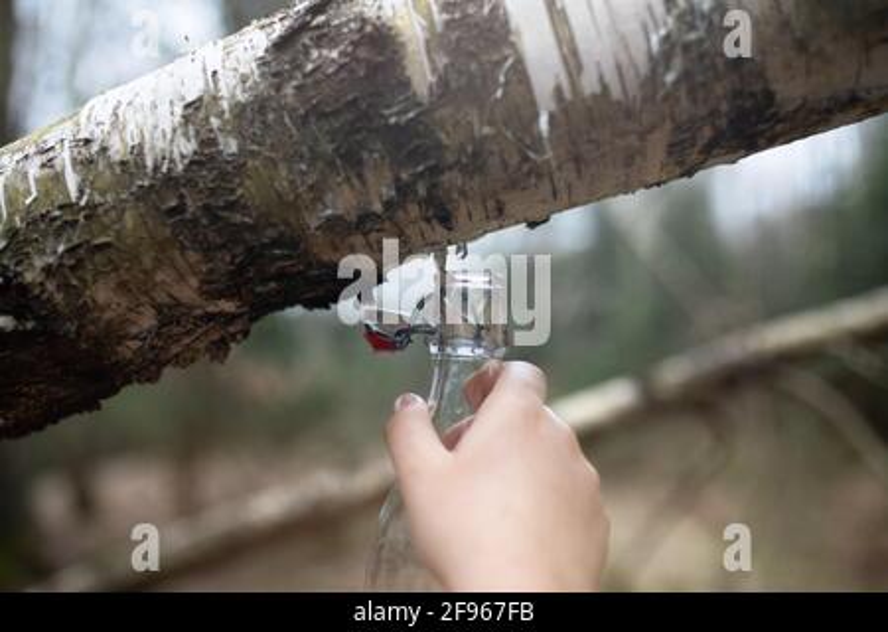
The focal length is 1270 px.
How much distance separates the camera from the glass bottle @ (446, 409), in mm?
Roughly 481 mm.
